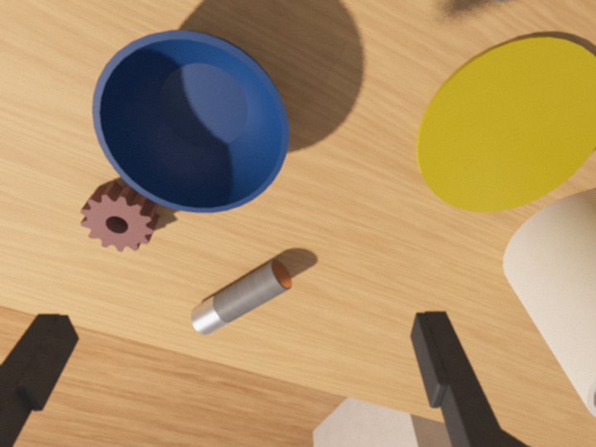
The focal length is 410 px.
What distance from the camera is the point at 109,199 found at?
0.218 m

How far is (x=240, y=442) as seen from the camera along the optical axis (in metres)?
1.763

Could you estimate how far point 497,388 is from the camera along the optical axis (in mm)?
360

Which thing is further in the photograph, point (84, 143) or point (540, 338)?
point (540, 338)

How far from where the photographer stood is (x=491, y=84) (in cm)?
19.7

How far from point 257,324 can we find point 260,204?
0.106m

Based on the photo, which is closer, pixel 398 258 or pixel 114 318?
pixel 398 258

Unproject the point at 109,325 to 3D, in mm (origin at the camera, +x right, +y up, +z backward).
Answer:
(-136, -74, -298)

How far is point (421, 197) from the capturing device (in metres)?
0.239

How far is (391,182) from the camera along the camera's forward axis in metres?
0.233

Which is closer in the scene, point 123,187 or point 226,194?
point 226,194

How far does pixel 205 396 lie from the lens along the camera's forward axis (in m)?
1.548

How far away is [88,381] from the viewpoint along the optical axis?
4.832ft

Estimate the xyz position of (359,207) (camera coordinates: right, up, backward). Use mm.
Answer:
(36, 10, -242)

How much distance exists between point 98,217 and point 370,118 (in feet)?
0.506

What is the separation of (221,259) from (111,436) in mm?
1829

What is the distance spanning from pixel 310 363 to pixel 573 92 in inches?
9.95
